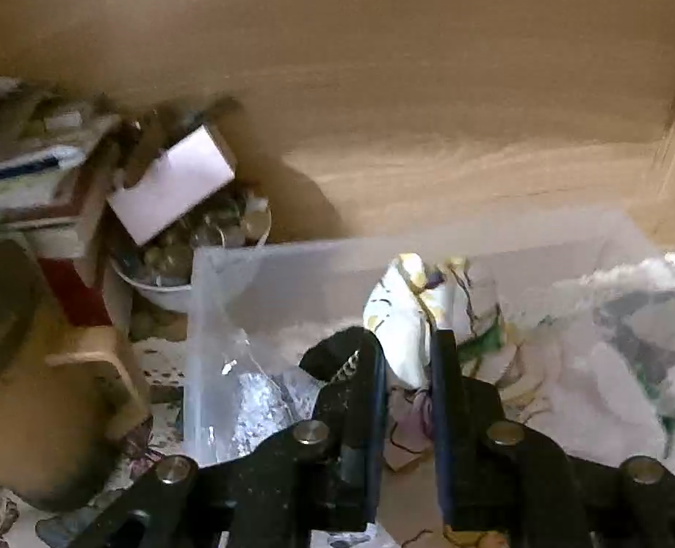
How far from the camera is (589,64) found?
1.001 feet

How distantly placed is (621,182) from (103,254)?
46.8cm

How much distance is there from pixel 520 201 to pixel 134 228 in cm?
32.2

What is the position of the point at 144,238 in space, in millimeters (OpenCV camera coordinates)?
(-110, -18, 239)

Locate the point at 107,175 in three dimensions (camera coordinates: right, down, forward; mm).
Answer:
(-131, -51, 227)

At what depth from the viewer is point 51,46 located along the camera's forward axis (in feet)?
0.721

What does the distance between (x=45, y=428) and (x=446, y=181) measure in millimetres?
327

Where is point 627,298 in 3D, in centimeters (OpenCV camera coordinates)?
(18.4, 2.0, 24.6)

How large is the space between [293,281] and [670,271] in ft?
0.679

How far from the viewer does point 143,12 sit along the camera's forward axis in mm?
225

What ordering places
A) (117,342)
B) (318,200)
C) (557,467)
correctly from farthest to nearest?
(318,200) > (117,342) > (557,467)

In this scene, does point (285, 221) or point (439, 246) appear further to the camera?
point (285, 221)

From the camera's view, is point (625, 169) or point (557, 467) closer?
point (557, 467)

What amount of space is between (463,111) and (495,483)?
1.009 feet

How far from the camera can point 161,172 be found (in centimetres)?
22.6

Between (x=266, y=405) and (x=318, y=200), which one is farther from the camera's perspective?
(x=318, y=200)

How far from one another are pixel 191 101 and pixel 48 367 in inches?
7.53

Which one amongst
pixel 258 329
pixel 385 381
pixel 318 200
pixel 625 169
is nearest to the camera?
pixel 385 381

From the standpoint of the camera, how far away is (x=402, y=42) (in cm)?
27.4

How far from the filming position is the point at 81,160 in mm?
180

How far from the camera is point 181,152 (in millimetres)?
225

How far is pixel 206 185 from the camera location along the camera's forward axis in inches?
9.29

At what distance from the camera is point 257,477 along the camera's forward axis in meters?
0.067
